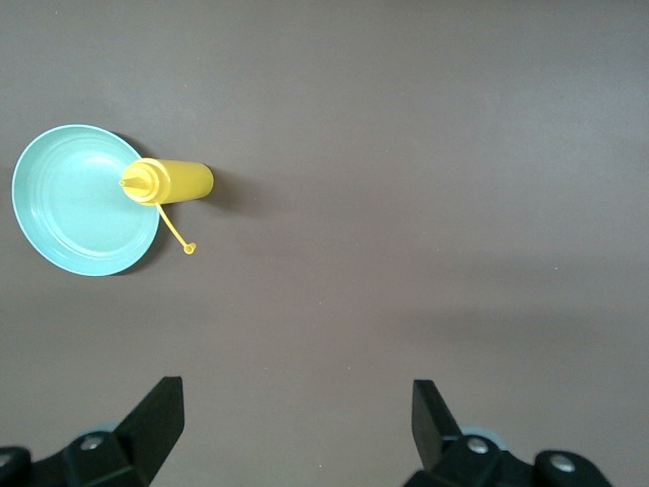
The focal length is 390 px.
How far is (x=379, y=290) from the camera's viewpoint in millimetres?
539

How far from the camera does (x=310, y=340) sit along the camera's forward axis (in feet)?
1.83

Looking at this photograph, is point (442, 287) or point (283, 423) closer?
point (442, 287)

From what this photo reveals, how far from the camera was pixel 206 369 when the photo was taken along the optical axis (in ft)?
1.89

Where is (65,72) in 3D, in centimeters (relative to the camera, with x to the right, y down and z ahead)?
(-34.1, -22.5, 50.6)

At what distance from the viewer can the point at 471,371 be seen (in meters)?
0.56

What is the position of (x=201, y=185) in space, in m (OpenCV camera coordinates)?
(-0.154, -0.074, 0.481)

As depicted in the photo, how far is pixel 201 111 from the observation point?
506mm

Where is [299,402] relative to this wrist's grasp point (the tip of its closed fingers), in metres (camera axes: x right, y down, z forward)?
(-0.030, 0.172, 0.414)

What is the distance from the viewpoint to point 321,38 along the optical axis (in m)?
0.48

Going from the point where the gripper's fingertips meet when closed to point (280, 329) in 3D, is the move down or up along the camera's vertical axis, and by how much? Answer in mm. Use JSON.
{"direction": "down", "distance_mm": 59}

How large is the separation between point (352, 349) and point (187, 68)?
435 millimetres

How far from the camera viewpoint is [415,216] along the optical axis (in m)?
0.52

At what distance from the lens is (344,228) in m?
0.53

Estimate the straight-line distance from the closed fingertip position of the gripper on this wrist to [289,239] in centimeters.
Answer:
37.5

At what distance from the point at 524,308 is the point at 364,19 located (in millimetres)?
431

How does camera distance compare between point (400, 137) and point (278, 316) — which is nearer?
point (400, 137)

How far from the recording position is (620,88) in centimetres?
47.8

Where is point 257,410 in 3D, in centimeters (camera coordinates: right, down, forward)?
(-10.5, 24.7, 58.4)

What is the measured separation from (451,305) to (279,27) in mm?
425

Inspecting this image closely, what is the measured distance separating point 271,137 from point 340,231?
152 mm

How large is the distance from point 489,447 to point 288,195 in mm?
445

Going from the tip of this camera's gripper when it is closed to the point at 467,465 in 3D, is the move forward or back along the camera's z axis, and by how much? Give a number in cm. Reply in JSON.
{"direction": "back", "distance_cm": 6.7}

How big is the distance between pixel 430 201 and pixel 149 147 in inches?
14.88
